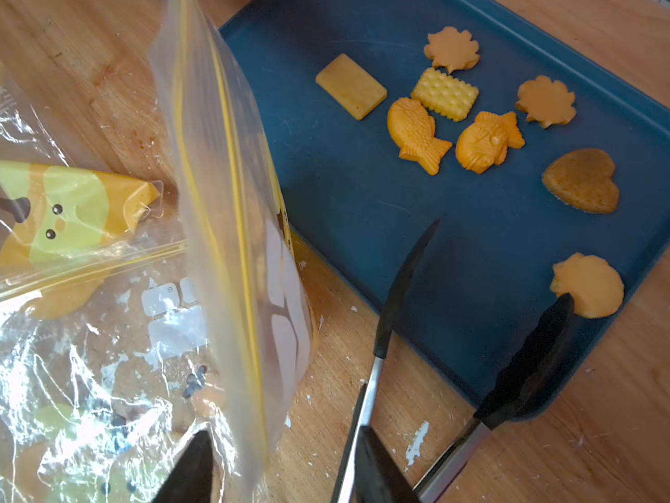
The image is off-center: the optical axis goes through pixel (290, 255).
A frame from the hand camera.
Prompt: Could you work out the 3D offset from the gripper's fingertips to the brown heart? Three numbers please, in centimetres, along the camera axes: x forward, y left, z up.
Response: 16.5, -21.8, 10.0

